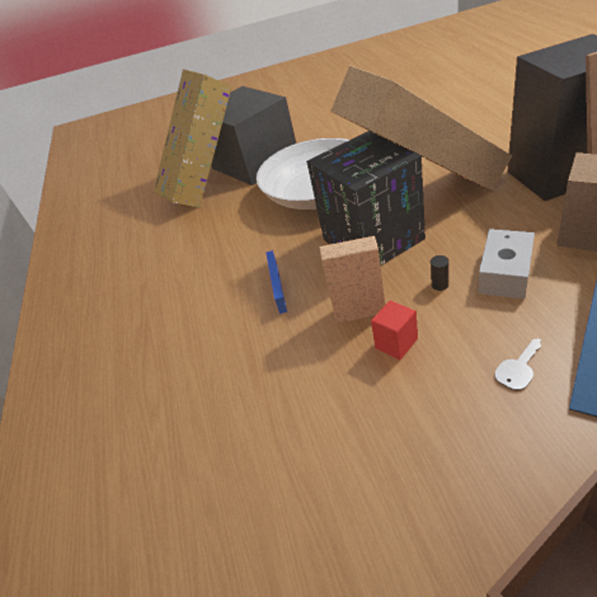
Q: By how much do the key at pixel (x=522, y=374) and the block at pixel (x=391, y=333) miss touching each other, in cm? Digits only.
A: 7.5
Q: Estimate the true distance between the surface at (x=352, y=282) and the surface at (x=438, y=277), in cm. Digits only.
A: 9.0
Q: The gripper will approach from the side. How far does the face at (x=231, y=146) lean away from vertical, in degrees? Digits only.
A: 0
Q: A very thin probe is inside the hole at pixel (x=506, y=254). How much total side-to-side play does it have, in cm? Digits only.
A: 1.7
